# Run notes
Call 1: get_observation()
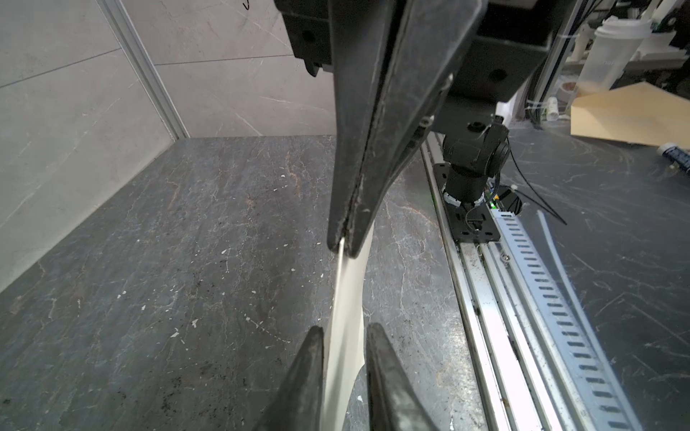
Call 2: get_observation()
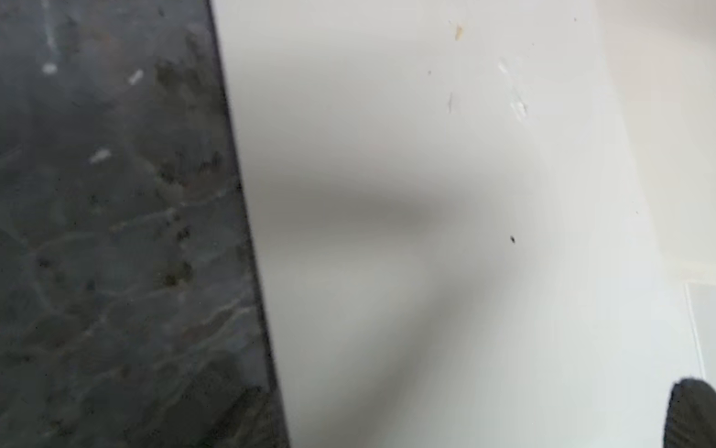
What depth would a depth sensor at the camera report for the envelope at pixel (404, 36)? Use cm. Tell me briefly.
Approximately 11.9 cm.
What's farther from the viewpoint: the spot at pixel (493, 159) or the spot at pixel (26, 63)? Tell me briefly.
The spot at pixel (493, 159).
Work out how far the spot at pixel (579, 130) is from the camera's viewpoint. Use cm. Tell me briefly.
About 14.0 cm from the camera.
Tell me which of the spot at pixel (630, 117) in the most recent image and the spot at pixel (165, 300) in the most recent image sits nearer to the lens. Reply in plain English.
The spot at pixel (165, 300) in the most recent image, it seems.
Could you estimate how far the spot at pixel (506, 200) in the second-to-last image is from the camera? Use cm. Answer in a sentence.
That's 44.4 cm.
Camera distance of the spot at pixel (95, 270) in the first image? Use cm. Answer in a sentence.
It's 39.9 cm away.
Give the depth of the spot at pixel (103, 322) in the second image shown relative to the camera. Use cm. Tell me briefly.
Around 10.0 cm.
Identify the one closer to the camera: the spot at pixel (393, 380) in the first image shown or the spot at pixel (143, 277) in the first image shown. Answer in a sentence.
The spot at pixel (393, 380) in the first image shown is the nearer one.
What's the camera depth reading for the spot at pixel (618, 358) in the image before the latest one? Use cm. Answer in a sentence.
It's roughly 26.1 cm from the lens.
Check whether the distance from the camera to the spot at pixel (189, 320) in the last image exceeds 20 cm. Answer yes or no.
no
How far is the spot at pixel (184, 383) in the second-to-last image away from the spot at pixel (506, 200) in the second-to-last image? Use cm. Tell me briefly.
Estimated: 54.8 cm.
